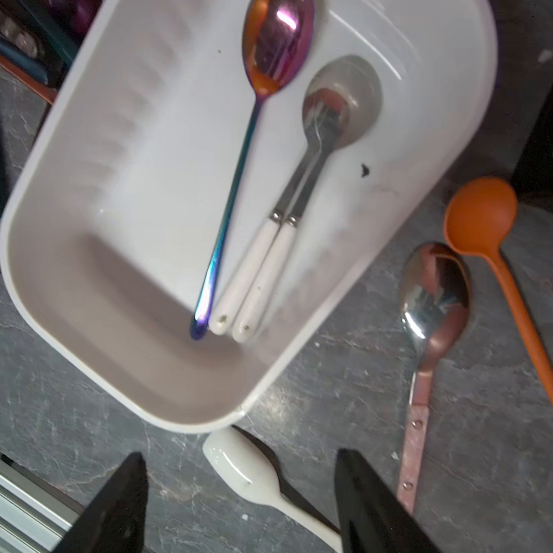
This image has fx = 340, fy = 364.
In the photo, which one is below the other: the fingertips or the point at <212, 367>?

The fingertips.

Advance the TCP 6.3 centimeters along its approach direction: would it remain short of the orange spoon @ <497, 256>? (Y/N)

Y.

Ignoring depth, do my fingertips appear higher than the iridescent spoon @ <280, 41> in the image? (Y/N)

N.

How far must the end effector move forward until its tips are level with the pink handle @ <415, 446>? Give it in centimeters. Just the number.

9.9

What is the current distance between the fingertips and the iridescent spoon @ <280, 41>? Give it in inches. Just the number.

7.9

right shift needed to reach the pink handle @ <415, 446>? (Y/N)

Y.

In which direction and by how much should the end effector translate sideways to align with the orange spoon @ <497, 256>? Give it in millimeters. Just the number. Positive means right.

155

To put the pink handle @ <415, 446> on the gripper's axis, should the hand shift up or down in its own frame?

down

